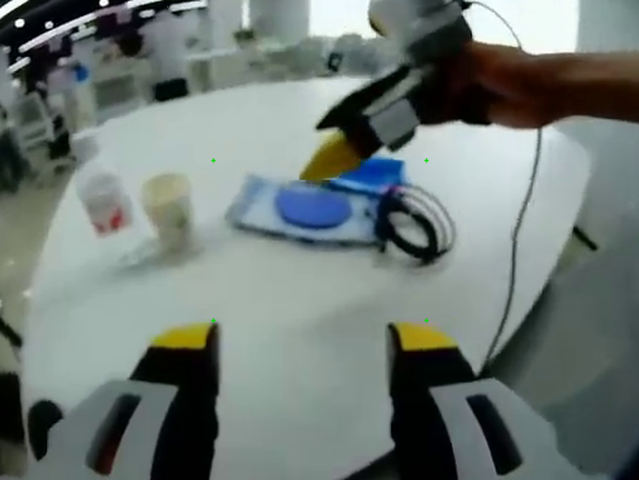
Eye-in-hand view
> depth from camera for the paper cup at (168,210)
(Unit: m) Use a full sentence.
Along the camera's viewing axis, the paper cup at (168,210) is 0.264 meters out.
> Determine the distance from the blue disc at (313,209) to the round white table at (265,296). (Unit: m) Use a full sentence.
In the real scene, the blue disc at (313,209) and the round white table at (265,296) are separated by 0.147 meters, point to point.
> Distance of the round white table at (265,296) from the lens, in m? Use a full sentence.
The distance between the lens and the round white table at (265,296) is 0.278 meters.
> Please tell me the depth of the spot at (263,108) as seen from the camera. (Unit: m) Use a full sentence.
The distance from the camera to the spot at (263,108) is 0.743 meters.
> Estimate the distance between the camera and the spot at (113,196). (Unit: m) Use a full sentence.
Relative to the camera, the spot at (113,196) sits at a depth of 0.223 meters.
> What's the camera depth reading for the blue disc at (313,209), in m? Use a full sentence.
The blue disc at (313,209) lies at roughly 0.371 meters from the camera.
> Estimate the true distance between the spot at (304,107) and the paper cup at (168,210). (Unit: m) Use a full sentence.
Taking depth into account, the spot at (304,107) and the paper cup at (168,210) are 0.639 meters apart.
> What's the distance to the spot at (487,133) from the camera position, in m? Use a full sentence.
Measured from the camera, the spot at (487,133) is 0.742 meters away.
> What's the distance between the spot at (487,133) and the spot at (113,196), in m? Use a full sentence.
The straight-line distance between the spot at (487,133) and the spot at (113,196) is 1.005 meters.
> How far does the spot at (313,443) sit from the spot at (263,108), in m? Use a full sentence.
The spot at (263,108) and the spot at (313,443) sit about 0.821 meters from each other.
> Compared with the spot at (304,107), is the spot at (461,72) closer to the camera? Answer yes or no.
yes
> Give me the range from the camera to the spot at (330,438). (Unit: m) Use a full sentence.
The distance between the lens and the spot at (330,438) is 0.178 meters.
